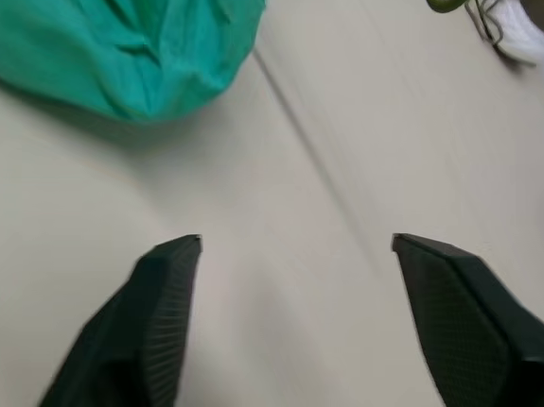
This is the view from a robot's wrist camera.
(1) Give me the direct distance from point column 513, row 68 to point column 269, row 283. (Unit: centimetres)
Solution: 53.0 centimetres
(2) Estimate how far from the lens point column 513, row 68 is. (Unit: centimetres)
Solution: 52.0 centimetres
(3) What's the camera depth reading for point column 415, row 275? (Unit: centimetres)
Solution: 9.0 centimetres
